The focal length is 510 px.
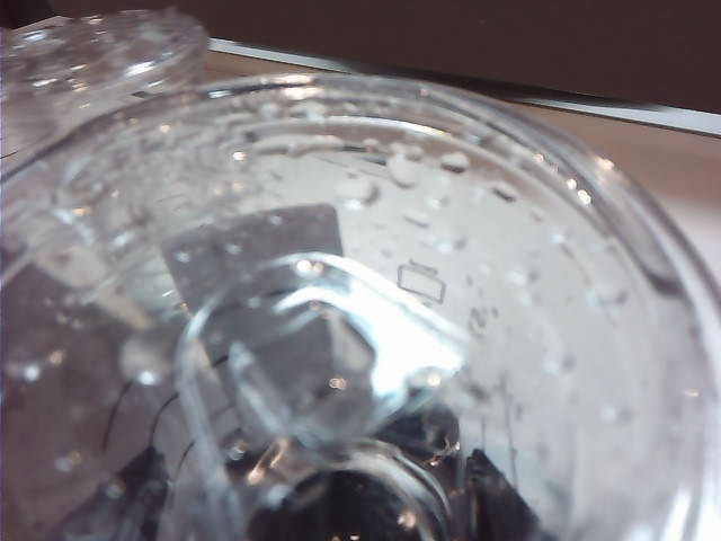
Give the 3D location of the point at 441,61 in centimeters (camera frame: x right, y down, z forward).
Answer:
(6.9, -19.2, 47.6)

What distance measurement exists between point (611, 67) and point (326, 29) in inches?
11.22

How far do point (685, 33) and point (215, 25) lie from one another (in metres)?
0.516

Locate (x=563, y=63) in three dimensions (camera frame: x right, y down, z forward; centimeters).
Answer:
(15.6, -16.3, 40.9)

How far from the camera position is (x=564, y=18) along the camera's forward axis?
386 millimetres

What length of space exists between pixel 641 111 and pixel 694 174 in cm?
10.1

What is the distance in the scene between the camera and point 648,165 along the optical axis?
366 millimetres

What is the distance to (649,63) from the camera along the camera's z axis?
0.372 metres

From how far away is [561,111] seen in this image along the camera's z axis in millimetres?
446

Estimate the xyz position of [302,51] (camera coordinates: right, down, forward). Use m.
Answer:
(-0.072, -0.244, 0.576)

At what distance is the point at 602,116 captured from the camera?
0.432 metres

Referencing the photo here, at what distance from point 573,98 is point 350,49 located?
227 millimetres

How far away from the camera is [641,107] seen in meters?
0.427

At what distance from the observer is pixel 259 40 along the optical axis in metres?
0.606

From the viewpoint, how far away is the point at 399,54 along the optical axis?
19.65 inches

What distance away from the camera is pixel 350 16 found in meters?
0.503

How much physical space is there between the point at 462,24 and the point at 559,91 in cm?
10.7

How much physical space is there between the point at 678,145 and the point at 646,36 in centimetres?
8.2
